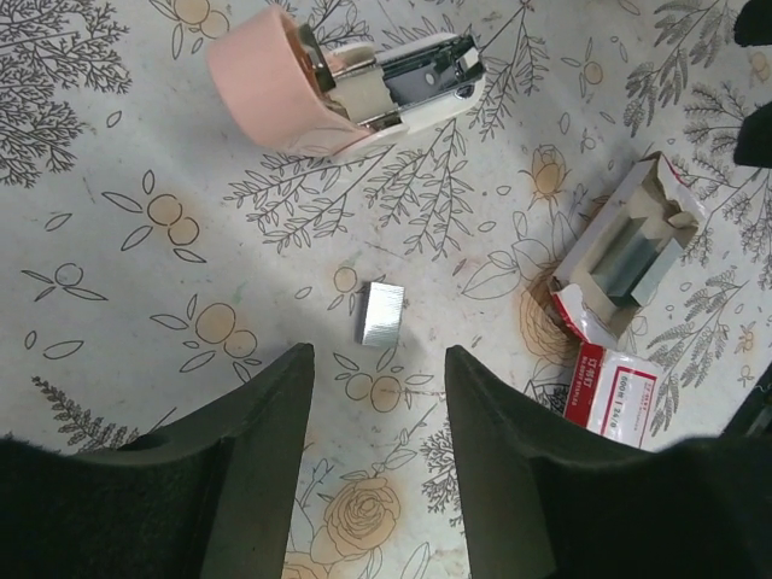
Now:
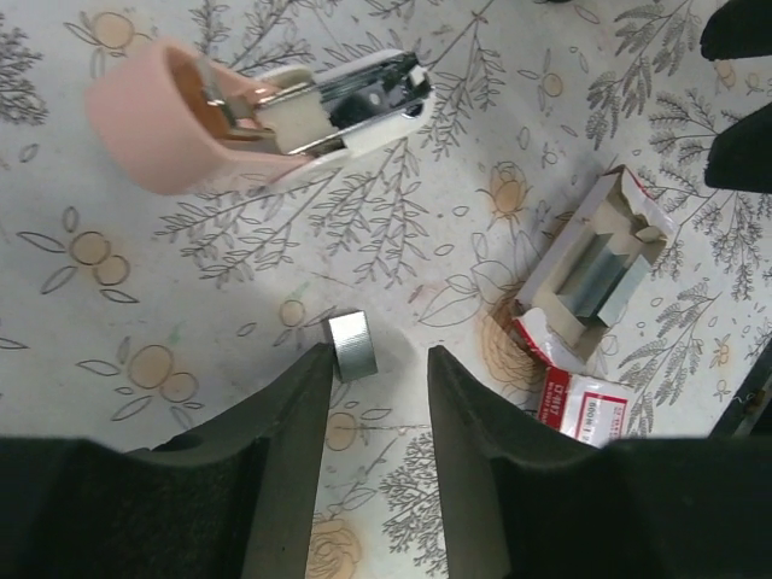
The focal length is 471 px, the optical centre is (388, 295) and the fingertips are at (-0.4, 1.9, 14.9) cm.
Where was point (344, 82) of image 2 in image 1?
[403, 62]
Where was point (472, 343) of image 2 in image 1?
[510, 316]
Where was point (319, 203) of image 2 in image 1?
[373, 176]
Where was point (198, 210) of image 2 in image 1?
[263, 178]
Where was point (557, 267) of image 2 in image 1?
[593, 247]
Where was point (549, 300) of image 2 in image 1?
[584, 279]
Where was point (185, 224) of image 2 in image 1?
[251, 191]
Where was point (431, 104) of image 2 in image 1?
[481, 86]
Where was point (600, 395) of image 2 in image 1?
[632, 369]
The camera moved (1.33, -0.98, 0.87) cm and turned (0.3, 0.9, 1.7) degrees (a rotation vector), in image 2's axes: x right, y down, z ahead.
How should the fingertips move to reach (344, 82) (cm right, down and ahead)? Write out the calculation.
Same point in image 1: (403, 62)
Lens distortion: small
Without the rotation = (403, 62) rotated by (-0.3, -0.9, -1.7) degrees = (389, 65)
Parallax in x = 389 - 344 = 45 px
Pixels from centre = 389 - 388 = 1 px
Depth = (focal length * move right - pixels from centre * move ahead) / parallax = (471 * 1.33 - 1 * 0.87) / 45 = (626.43 - 0.87) / 45 = 625.56 / 45 = 13.9 cm
Right of the camera = (x - centre x) * depth / focal length = (344 - 388) * 13.9 / 471 = -1.3 cm
Down from the camera = (y - centre y) * depth / focal length = (82 - 295) * 13.9 / 471 = -6.3 cm
Offset = (right, down, depth) - fingertips = (-1.3, -6.3, 13.9) - (-0.4, 1.9, 14.9) = (-0.9, -8.2, -1.0) cm
Between the fingers? no
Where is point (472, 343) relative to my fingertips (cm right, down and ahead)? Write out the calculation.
Same point in image 1: (510, 316)
Lens distortion: small
Without the rotation = (510, 316) rotated by (-0.3, -0.9, -1.7) degrees = (503, 315)
Parallax in x = 503 - 472 = 31 px
Pixels from centre = 503 - 388 = 115 px
Depth = (focal length * move right - pixels from centre * move ahead) / parallax = (471 * 1.33 - 115 * 0.87) / 31 = (626.43 - 100.05) / 31 = 526.38 / 31 = 17.0 cm
Right of the camera = (x - centre x) * depth / focal length = (472 - 388) * 17.0 / 471 = 3.0 cm
Down from the camera = (y - centre y) * depth / focal length = (343 - 295) * 17.0 / 471 = 1.7 cm
Offset = (right, down, depth) - fingertips = (3.0, 1.7, 17.0) - (-0.4, 1.9, 14.9) = (3.4, -0.2, 2.1) cm
Between the fingers? maybe
